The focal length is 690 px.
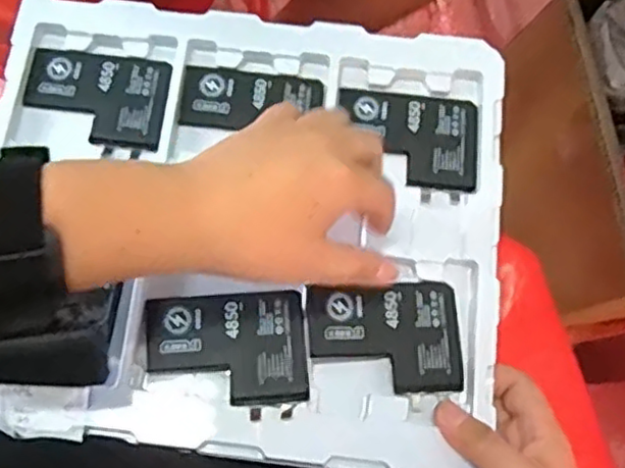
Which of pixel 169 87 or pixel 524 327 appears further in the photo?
pixel 524 327

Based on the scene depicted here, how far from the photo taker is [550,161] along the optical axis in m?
0.922

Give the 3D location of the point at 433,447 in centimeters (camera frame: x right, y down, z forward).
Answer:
(6.8, 12.0, 38.7)

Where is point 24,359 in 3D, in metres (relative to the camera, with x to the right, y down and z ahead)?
(-0.129, 0.056, 0.304)

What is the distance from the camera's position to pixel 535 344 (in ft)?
1.919

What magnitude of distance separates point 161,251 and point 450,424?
19.2cm

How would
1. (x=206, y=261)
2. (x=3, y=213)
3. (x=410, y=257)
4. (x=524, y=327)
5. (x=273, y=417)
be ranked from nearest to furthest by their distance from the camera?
(x=3, y=213) → (x=206, y=261) → (x=273, y=417) → (x=410, y=257) → (x=524, y=327)

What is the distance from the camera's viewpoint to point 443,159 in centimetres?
44.8

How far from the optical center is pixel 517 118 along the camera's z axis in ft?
3.192

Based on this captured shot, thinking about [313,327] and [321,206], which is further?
[313,327]

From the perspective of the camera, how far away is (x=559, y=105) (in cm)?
90.7

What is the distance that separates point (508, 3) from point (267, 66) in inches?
32.50

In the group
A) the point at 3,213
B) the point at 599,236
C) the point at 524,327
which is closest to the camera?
the point at 3,213

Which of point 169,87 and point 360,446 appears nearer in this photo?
point 360,446

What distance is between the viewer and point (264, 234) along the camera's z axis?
0.317 meters

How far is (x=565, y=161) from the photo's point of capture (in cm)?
89.4

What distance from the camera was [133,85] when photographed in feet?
1.476

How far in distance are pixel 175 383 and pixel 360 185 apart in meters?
0.152

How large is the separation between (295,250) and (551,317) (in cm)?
33.3

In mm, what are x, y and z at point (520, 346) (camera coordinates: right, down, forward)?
(175, 95, 589)

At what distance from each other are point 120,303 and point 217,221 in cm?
11.9

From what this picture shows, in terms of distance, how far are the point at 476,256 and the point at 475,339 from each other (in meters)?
0.050

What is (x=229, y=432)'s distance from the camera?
37.3 cm
